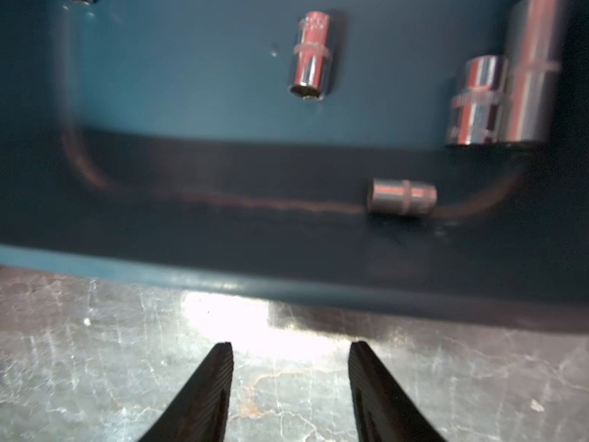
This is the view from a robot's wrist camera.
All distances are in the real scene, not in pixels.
Input: I'm wondering how far the spot at pixel (417,61) is from the spot at pixel (560,380).
Output: Close to 5.7 inches.
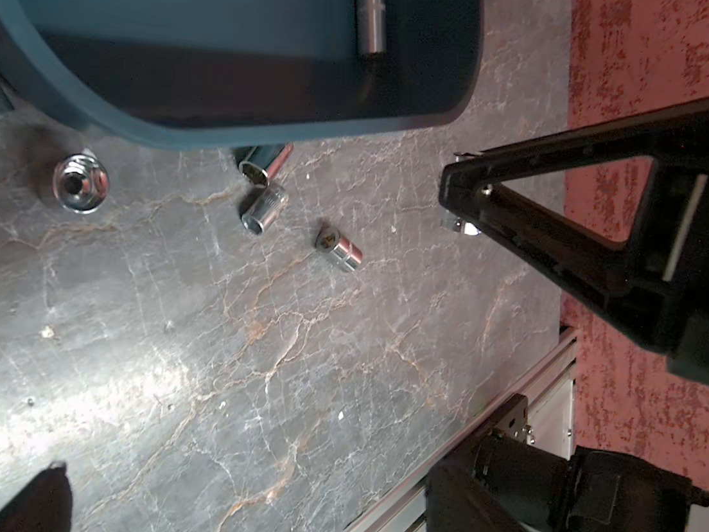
Input: I'm wondering how far the spot at pixel (380,41) is from the spot at pixel (192,157).
Output: Close to 5.5 inches.
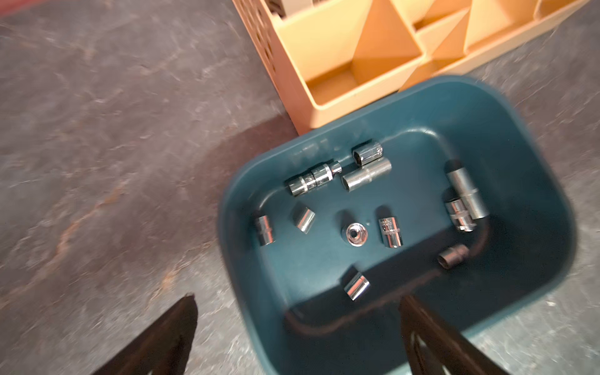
Input: I'm wondering how far the spot at pixel (499,51) is from the spot at pixel (83,194).
Output: Close to 18.2 inches.
